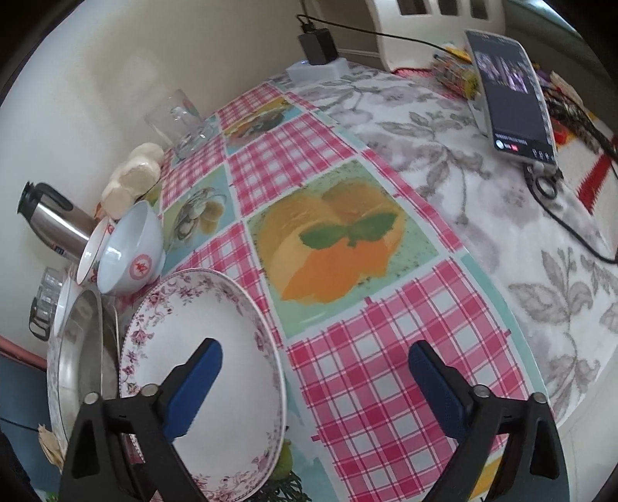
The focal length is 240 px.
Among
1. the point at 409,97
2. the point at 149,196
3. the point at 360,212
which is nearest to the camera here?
the point at 360,212

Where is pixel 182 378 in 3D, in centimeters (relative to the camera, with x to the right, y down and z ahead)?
(-5.0, 4.0, 7.4)

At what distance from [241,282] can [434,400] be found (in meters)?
0.154

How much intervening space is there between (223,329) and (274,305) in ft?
0.142

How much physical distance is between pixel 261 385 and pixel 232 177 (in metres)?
0.221

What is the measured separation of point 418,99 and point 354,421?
32.8 cm

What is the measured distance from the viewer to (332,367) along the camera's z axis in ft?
0.434

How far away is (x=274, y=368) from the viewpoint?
0.124m

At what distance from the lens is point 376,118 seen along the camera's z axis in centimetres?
21.3

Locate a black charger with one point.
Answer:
(317,42)

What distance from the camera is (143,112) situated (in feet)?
1.195

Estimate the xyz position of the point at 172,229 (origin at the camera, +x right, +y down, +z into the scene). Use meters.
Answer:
(-0.177, -0.054, 0.256)

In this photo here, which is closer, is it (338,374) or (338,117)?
(338,374)

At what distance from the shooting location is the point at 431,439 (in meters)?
0.095

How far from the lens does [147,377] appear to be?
6.56 inches

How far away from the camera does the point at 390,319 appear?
13.3cm

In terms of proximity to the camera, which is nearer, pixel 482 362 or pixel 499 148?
pixel 482 362

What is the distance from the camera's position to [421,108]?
0.662 ft
